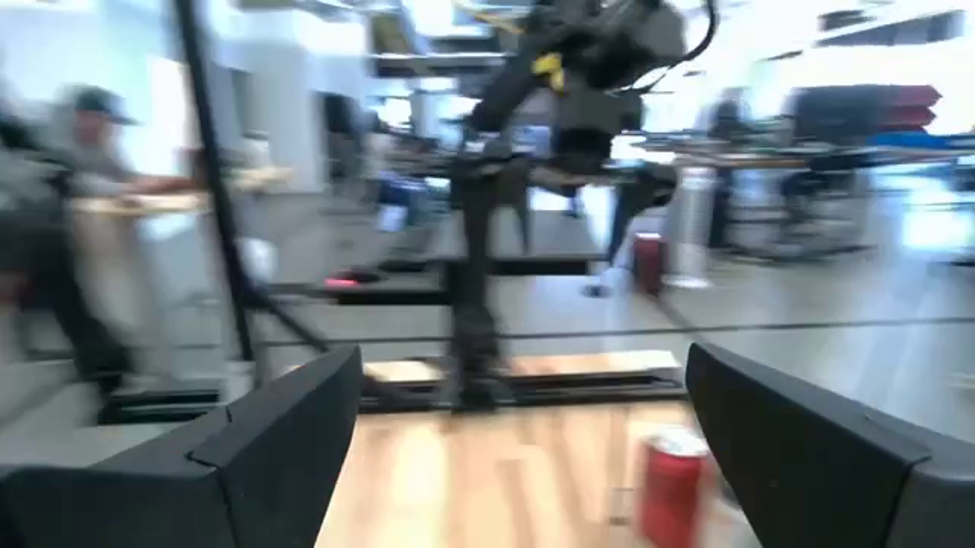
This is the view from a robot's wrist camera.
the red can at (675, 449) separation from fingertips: 0.429 metres.
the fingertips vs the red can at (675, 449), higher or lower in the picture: Higher.
